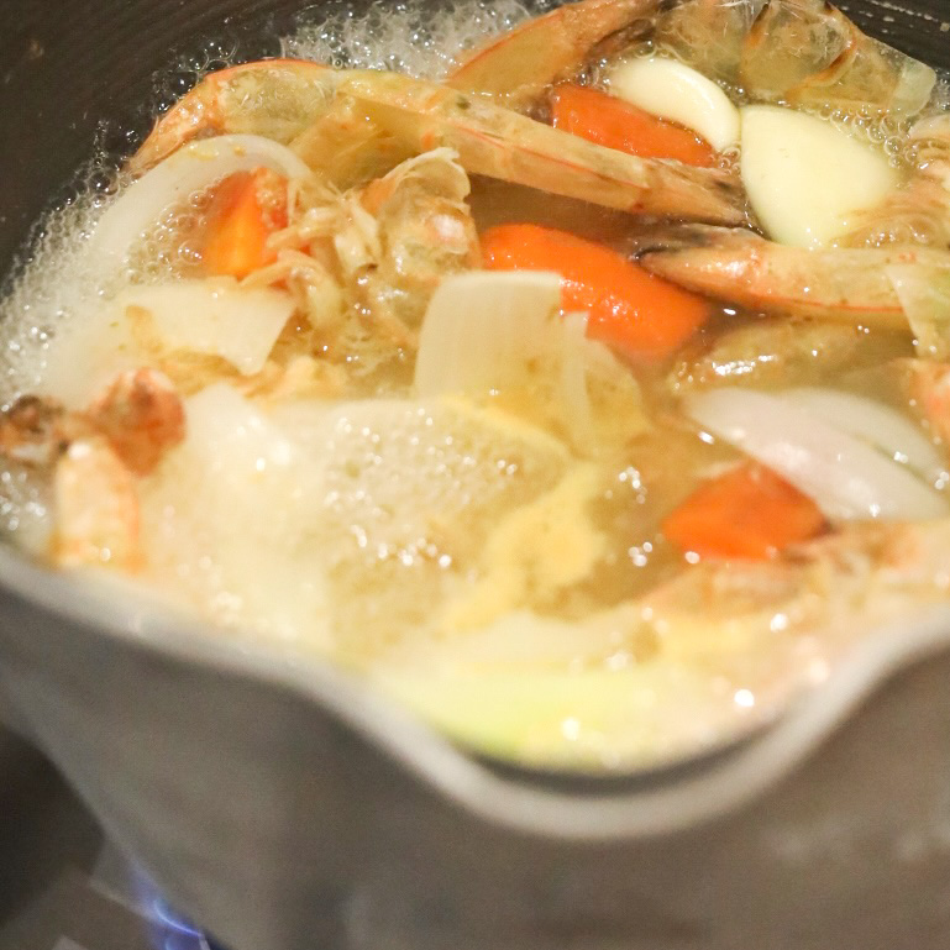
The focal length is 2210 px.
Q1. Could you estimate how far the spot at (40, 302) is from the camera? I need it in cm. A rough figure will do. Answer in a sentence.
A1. The camera sees the spot at (40, 302) at a depth of 34 centimetres.

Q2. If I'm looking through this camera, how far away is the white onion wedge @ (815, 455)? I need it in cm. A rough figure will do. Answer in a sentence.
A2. The white onion wedge @ (815, 455) appears at a camera distance of 31 centimetres.

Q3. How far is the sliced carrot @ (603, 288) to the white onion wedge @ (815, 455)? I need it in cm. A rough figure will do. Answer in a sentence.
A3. From the sliced carrot @ (603, 288) to the white onion wedge @ (815, 455) it is 5 centimetres.

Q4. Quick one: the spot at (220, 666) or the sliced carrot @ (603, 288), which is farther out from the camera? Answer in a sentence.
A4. Of the sliced carrot @ (603, 288) and the spot at (220, 666), the one with the larger depth is the sliced carrot @ (603, 288).

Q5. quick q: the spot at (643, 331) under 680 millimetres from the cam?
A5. Yes

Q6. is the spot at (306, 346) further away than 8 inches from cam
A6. Yes

